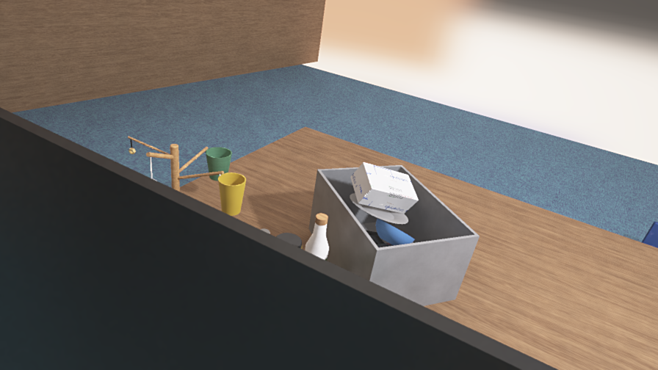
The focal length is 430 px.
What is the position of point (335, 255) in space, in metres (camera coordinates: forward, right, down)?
(1.201, 0.020, 0.198)

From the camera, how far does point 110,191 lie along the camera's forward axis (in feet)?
1.845

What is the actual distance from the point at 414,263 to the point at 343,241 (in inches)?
7.98

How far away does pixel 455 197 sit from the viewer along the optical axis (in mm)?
1736

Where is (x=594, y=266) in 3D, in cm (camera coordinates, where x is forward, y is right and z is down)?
(144.4, 90.0, 27.5)

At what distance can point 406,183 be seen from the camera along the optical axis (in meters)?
1.250

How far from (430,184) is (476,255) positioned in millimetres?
476

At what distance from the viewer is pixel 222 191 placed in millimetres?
1156

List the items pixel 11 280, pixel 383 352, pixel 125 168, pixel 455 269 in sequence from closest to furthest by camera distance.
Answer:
pixel 383 352 → pixel 125 168 → pixel 11 280 → pixel 455 269

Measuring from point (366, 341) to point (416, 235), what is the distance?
0.935 metres

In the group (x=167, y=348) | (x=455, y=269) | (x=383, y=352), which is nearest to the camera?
(x=383, y=352)

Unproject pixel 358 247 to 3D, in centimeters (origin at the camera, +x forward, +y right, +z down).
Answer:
(106.4, 7.4, 15.7)

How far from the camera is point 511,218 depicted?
165.2 centimetres

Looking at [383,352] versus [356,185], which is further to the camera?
[356,185]

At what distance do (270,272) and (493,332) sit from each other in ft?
2.810

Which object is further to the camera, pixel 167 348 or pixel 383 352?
pixel 167 348

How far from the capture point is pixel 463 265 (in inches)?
44.48

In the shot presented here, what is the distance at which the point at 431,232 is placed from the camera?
1268mm

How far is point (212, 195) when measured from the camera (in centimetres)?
149.0

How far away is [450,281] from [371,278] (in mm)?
259

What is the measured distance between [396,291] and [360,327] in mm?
674

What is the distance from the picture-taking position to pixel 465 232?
1.130 m

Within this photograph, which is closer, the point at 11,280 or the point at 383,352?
the point at 383,352
